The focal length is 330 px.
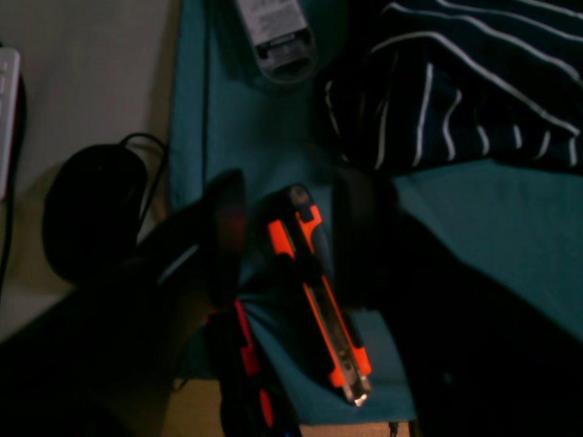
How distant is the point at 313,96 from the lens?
0.265 meters

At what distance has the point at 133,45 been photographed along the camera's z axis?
11.13 inches

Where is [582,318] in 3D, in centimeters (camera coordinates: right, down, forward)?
(21.2, 7.3, 23.2)

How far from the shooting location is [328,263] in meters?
0.237

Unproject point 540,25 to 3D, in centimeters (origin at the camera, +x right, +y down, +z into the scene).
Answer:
(16.6, -12.9, 21.5)

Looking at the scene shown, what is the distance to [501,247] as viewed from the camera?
0.796 feet

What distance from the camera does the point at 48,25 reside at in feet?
0.949

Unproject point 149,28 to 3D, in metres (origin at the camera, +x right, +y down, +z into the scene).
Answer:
(-0.121, -0.162, 0.284)

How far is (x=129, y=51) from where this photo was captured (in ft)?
0.926

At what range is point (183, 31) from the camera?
0.279 metres

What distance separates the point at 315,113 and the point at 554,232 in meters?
0.203

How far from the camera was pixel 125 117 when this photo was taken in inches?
10.76

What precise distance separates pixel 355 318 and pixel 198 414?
0.131 m

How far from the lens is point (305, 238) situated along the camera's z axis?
23.7cm

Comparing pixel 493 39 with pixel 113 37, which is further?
pixel 113 37

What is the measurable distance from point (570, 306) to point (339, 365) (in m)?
0.175

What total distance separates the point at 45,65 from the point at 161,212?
16.7 cm

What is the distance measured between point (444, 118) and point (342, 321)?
156 mm

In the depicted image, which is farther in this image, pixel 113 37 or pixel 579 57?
pixel 113 37

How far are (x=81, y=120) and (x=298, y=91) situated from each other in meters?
0.180
